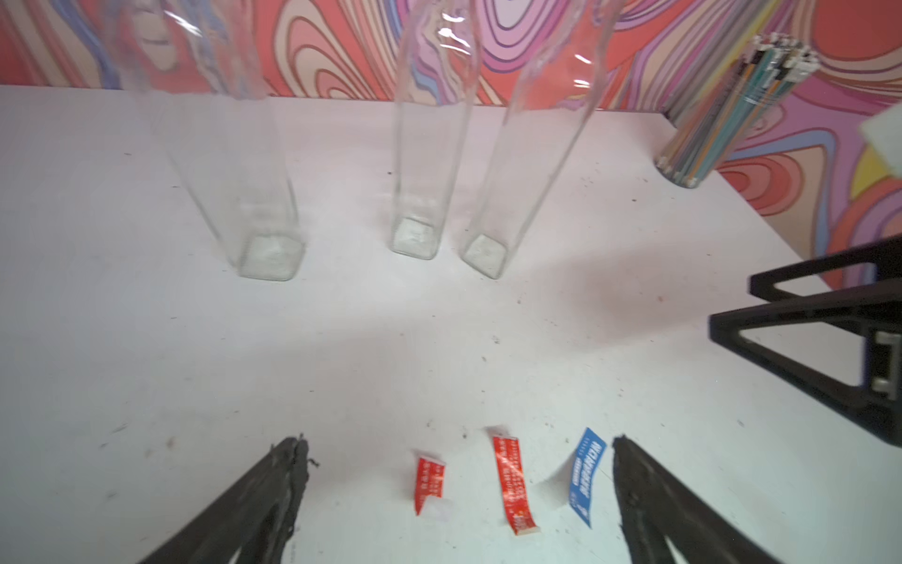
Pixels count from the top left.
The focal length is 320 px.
Query: to get to the red label scrap at pixel (521,521), which way does the gripper go and how far on each axis
Measure in cm. Format: JSON Count right and down and forward as positive.
Result: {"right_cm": 5.0, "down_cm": 16.7, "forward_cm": 6.8}
